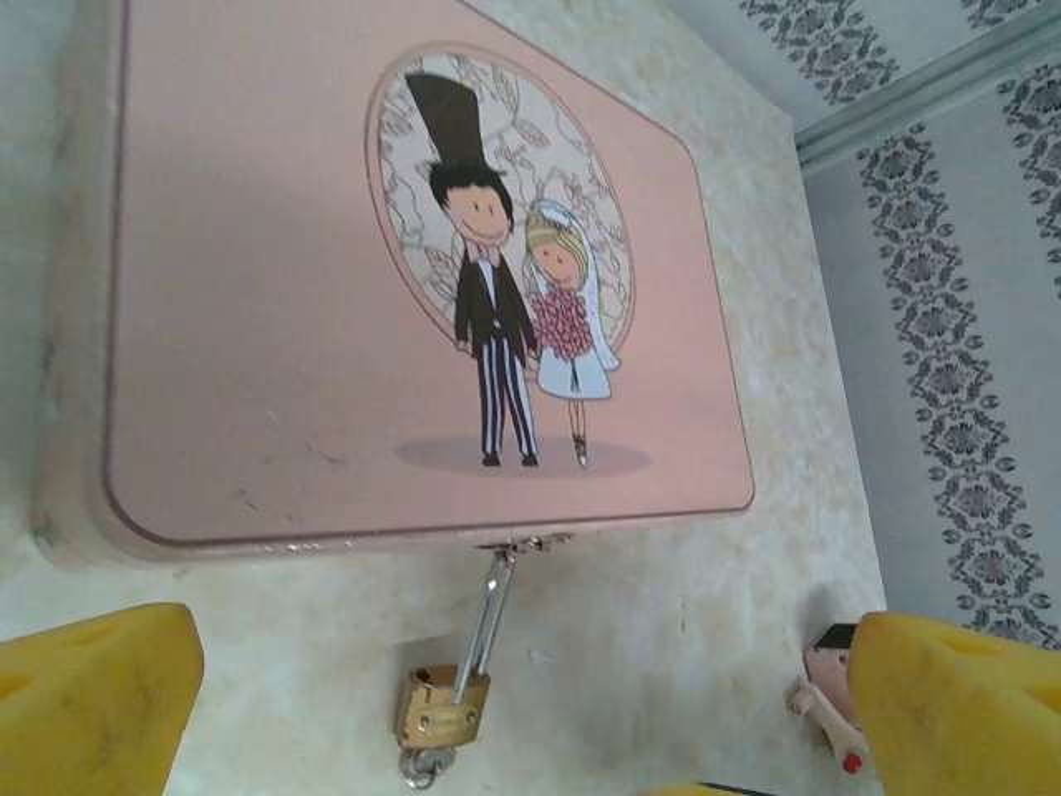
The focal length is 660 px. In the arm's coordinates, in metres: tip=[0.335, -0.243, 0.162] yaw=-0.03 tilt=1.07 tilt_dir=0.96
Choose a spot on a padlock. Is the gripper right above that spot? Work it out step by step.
Padlock: pixel (433, 722)
Going straight down, the gripper lands at: (312, 642)
Offset right in the image ~ 0.085 m
Offset up in the image ~ -0.024 m
Image right, in the arm's axes = (cos(yaw), sin(yaw)) = (cos(-0.03), sin(-0.03)) = (1.000, -0.030)
Image up, in the arm's axes = (-sin(yaw), cos(yaw)) = (0.030, 1.000)
Move = offset right * image right + offset up * image up = 0.085 * (1.000, -0.030) + (-0.024) * (0.030, 1.000) = (0.084, -0.027) m
New position = tip + move = (0.335, -0.243) + (0.084, -0.027) = (0.419, -0.270) m
Distance to move = sqrt(0.084**2 + (-0.027)**2) = 0.088 m
Lined up (within 0.02 m)? 0.088 >= 0.02, so no
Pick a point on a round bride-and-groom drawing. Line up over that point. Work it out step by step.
Round bride-and-groom drawing: pixel (547, 206)
Going straight down, the gripper lands at: (312, 642)
Offset right in the image ~ 0.066 m
Offset up in the image ~ 0.141 m
Image right, in the arm's axes = (cos(yaw), sin(yaw)) = (cos(-0.03), sin(-0.03)) = (1.000, -0.030)
Image up, in the arm's axes = (-sin(yaw), cos(yaw)) = (0.030, 1.000)
Move = offset right * image right + offset up * image up = 0.066 * (1.000, -0.030) + 0.141 * (0.030, 1.000) = (0.070, 0.139) m
New position = tip + move = (0.335, -0.243) + (0.070, 0.139) = (0.405, -0.104) m
Distance to move = sqrt(0.070**2 + 0.139**2) = 0.156 m
Lined up already (within 0.02 m)? 0.156 >= 0.02, so no
